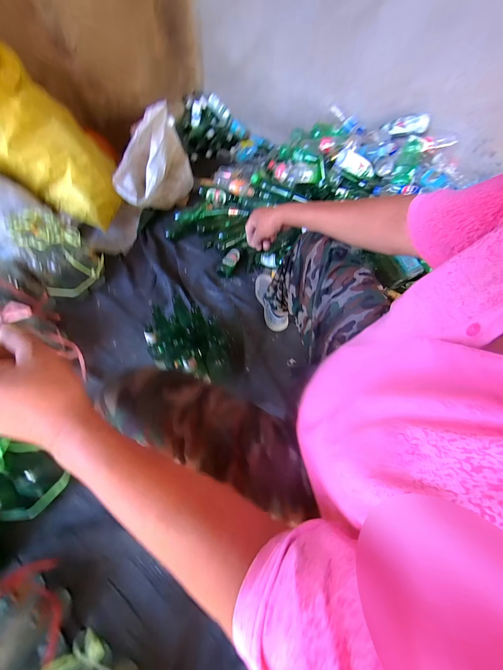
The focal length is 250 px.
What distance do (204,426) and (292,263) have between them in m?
0.437

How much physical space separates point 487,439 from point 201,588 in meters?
0.262

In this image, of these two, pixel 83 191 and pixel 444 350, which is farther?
pixel 83 191

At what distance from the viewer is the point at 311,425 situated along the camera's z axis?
307mm

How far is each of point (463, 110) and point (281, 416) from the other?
1363 millimetres

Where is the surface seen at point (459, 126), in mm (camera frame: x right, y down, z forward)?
(823, -829, 976)

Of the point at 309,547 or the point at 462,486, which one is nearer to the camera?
the point at 462,486

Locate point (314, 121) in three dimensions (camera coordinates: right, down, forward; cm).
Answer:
(40.3, -136.7, 157.7)

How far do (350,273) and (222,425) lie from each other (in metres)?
0.388

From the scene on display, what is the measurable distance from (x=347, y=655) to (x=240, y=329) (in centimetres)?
86.6

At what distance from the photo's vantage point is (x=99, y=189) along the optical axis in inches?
40.48

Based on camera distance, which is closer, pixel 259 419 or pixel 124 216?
pixel 259 419

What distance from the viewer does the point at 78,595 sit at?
59.2 centimetres

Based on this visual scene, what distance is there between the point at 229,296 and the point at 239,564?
2.993ft

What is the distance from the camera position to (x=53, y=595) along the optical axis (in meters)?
0.576

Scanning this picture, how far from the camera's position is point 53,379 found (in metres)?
0.241

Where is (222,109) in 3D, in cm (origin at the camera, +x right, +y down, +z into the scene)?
(-17.8, -137.9, 150.5)

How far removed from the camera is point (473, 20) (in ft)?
3.144

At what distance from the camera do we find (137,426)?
325mm

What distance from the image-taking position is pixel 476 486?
13.5cm

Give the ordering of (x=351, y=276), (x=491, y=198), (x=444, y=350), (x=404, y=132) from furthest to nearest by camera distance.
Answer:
(x=404, y=132) → (x=351, y=276) → (x=491, y=198) → (x=444, y=350)

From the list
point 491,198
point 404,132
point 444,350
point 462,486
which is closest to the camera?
point 462,486

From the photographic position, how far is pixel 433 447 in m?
0.158
